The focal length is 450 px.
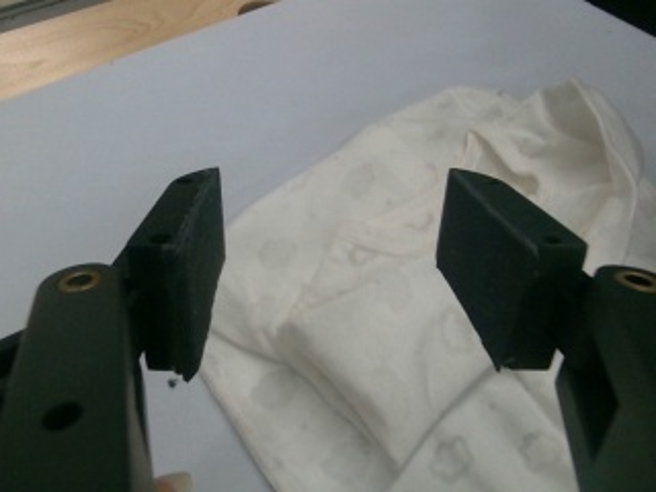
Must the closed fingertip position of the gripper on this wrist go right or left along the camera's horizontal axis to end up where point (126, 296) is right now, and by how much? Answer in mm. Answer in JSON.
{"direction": "left", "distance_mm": 33}

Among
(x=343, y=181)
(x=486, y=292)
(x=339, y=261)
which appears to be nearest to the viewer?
(x=486, y=292)

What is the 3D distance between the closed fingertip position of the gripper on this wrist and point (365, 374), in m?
0.093

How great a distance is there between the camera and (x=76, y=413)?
0.052 m

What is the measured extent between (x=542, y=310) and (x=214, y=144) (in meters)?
0.211

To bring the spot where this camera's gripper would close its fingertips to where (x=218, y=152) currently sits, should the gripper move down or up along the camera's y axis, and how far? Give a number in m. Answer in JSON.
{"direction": "up", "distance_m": 0.049}

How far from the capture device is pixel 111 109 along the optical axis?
256 millimetres

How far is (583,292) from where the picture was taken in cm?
8.1

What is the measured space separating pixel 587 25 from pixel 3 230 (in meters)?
0.467

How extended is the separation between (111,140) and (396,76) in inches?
7.61

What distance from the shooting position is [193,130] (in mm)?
257

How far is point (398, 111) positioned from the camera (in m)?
0.292

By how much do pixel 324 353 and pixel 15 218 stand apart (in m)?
0.163

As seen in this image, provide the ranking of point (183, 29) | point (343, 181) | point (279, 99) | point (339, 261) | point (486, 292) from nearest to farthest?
point (486, 292)
point (339, 261)
point (343, 181)
point (279, 99)
point (183, 29)

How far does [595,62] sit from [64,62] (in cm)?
40.3

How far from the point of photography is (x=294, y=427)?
0.574ft

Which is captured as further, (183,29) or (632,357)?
(183,29)

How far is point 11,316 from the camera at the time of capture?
180 millimetres

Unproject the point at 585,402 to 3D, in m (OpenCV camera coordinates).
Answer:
(0.042, 0.026, 0.075)

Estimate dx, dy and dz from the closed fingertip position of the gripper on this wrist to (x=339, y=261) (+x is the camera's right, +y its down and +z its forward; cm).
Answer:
(0.7, 1.2, 10.9)

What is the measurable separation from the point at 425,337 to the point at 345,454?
0.059 meters

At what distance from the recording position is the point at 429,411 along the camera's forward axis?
0.182 m

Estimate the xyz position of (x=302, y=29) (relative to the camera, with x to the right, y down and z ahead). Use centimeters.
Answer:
(-1.9, -16.2, 33.2)

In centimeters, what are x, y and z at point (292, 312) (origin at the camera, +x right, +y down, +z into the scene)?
(-1.5, 2.8, 18.5)

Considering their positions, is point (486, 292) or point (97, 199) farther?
point (97, 199)

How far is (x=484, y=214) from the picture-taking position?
0.310ft
